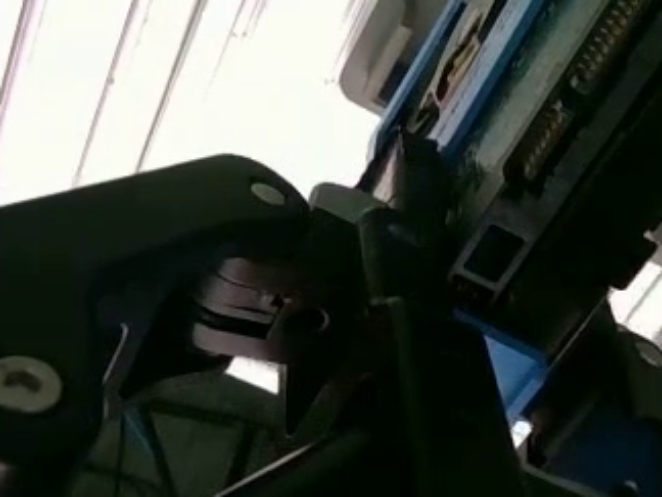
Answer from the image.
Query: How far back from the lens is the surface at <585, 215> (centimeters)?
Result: Somewhere near 10.7 cm.
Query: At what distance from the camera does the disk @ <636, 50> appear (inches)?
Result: I'd estimate 3.9 in.
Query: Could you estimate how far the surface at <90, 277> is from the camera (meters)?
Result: That's 0.085 m.
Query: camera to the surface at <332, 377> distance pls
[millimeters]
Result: It's roughly 104 mm from the lens.
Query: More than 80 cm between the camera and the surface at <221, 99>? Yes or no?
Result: no
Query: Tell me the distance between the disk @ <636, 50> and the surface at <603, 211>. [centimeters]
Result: roughly 2.1 cm
